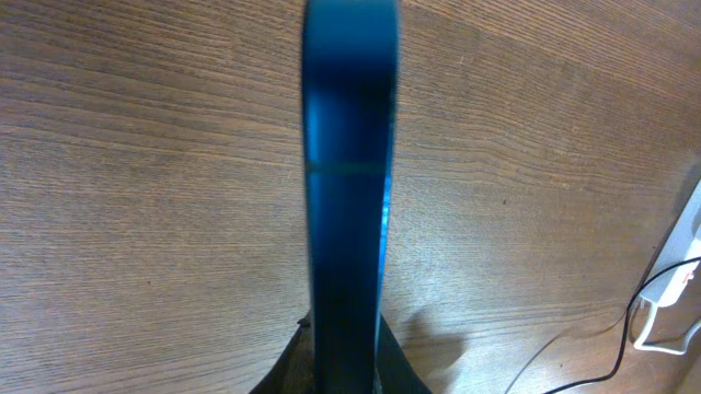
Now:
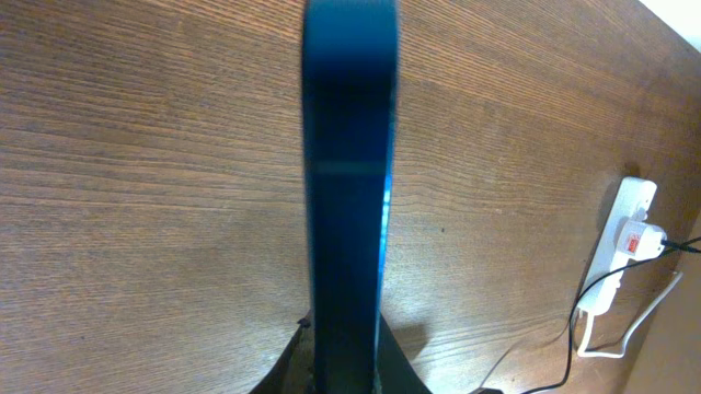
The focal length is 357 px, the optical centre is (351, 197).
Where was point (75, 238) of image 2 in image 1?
[142, 184]
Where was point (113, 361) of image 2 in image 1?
[175, 308]
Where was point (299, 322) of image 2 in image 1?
hidden
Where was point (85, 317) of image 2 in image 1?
[151, 264]
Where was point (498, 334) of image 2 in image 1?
[550, 317]
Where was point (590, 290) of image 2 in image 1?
[657, 279]
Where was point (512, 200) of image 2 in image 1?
[581, 175]
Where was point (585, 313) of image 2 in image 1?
[648, 304]
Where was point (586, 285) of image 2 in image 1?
[653, 273]
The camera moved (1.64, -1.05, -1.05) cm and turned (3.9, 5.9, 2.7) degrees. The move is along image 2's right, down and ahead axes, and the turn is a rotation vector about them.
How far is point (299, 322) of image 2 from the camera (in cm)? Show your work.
Same point in image 1: hidden, so can't triangulate
Depth: about 27.1 cm
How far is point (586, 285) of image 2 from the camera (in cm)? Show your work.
Same point in image 1: (653, 273)
Lens distortion: small
Without the rotation = (653, 273) rotated by (-3.9, -5.9, -2.7) degrees = (602, 279)
Shift in x = 602 - 586 = 16 px
Pixels from centre = 602 - 351 = 251 px
Depth = (focal length * move right - pixels from centre * move ahead) / shift = (357 * 1.64 - 251 * (-1.05)) / 16 = (585.48 - (-263.55)) / 16 = 849.03 / 16 = 53.1 cm
